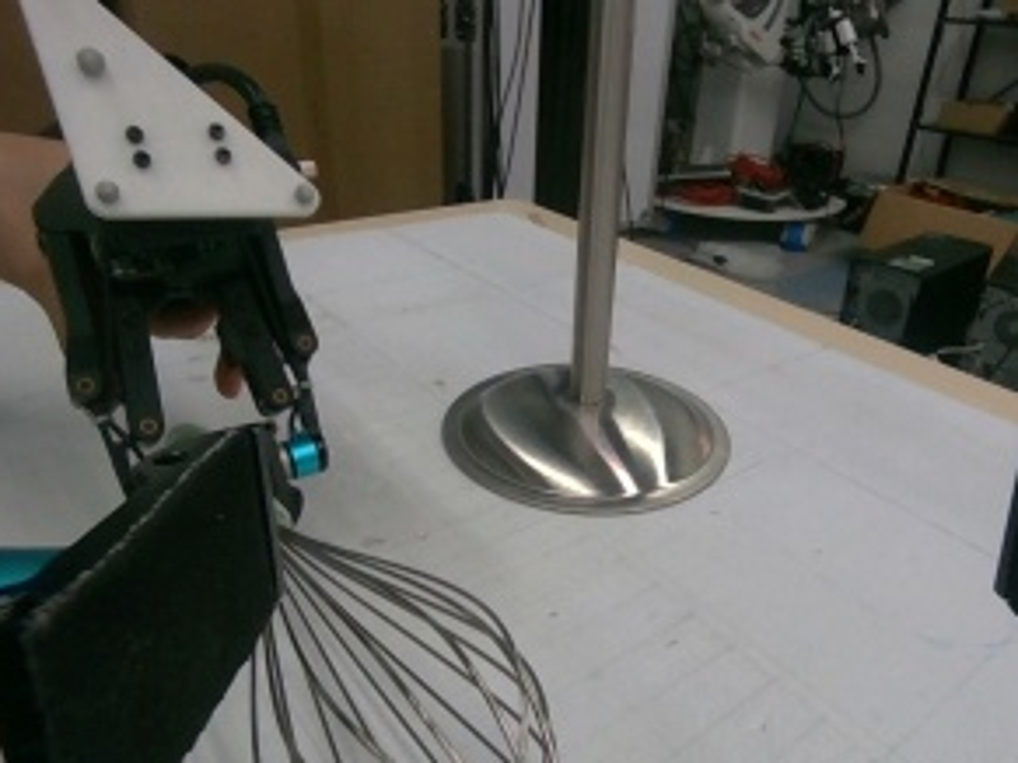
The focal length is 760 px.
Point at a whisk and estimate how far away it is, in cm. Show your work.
Pixel: (400, 701)
Edge pixels: (253, 680), (536, 684)
Apparent size = √((536 - 253)² + (684 - 680)²) = 283 px
Actual size ≈ 9.2 cm
Depth = focal length · actual size / apparent size = 760 · 9.2 / 283 = 24.7 cm
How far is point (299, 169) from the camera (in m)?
0.225
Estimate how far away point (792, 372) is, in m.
0.468
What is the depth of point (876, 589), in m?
0.295
